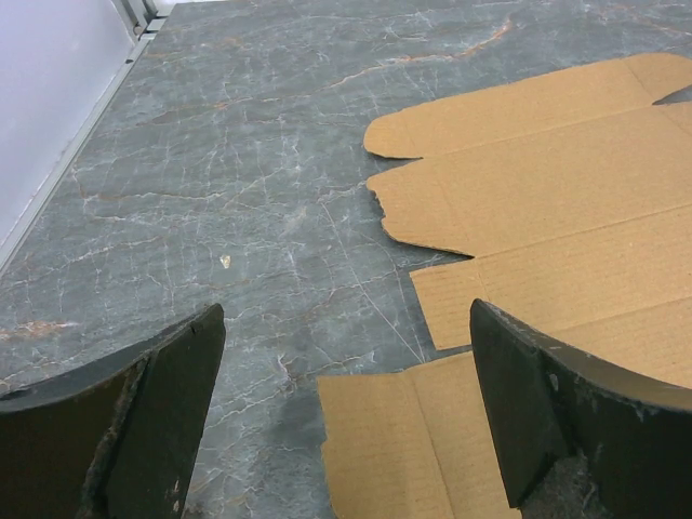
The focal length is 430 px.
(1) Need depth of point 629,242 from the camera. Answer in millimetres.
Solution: 242
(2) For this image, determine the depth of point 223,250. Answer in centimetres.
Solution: 26.7
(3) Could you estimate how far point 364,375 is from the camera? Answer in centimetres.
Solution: 20.0
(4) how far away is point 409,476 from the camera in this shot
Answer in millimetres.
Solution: 185
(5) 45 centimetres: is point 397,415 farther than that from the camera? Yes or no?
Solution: no
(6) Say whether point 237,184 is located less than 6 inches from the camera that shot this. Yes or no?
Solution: no
